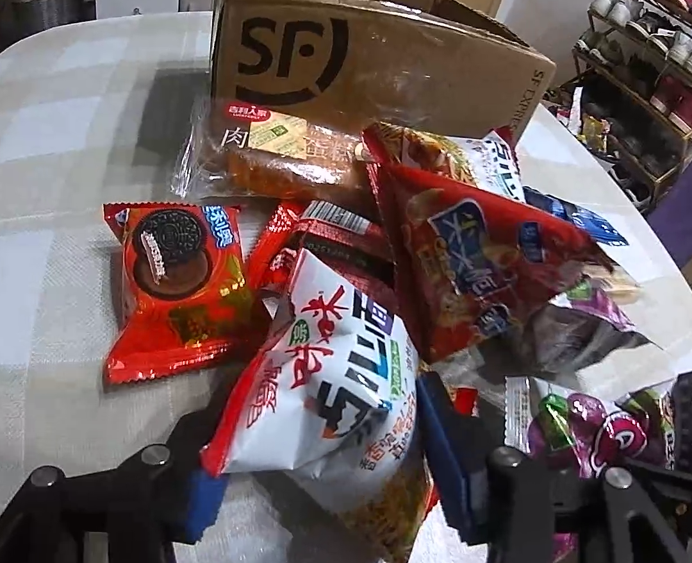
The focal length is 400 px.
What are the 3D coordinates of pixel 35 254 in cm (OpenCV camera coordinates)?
(-14.9, -1.3, 14.5)

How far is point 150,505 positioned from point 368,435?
0.052 metres

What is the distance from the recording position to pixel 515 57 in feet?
0.610

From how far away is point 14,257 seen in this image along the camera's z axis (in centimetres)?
14.1

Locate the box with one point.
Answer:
(375, 61)

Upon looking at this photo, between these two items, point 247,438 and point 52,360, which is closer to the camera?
point 247,438

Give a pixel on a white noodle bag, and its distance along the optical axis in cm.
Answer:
(337, 388), 8.9 cm

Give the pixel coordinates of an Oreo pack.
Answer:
[172, 286]

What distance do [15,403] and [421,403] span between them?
14.7 centimetres

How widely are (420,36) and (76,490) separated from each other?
0.735 feet

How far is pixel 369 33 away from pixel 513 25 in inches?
119.99

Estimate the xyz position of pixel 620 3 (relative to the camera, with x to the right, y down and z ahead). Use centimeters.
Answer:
(129.6, -129.5, 113.9)

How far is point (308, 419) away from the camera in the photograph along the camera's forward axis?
8.9 cm

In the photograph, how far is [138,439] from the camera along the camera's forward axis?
11.4 cm

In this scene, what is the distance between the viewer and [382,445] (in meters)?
0.090

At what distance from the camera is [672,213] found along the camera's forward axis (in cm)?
119.5

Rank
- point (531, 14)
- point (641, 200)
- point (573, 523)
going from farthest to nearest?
point (531, 14) > point (641, 200) > point (573, 523)

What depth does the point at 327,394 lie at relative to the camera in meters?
0.089

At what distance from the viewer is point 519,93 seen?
0.677 ft

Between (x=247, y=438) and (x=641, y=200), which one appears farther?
(x=641, y=200)

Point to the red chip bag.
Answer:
(477,265)
